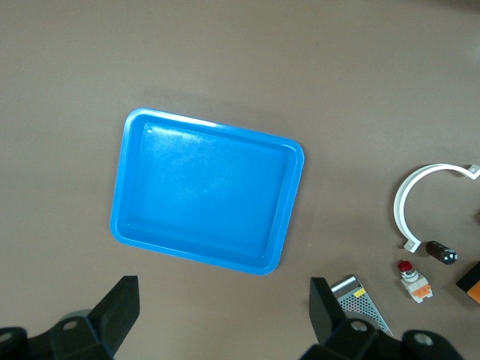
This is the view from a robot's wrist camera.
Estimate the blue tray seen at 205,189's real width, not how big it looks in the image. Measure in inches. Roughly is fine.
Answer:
13
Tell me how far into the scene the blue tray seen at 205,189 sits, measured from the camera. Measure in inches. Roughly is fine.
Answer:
22
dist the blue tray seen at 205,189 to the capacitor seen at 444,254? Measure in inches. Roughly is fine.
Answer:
18
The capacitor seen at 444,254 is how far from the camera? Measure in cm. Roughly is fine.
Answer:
51
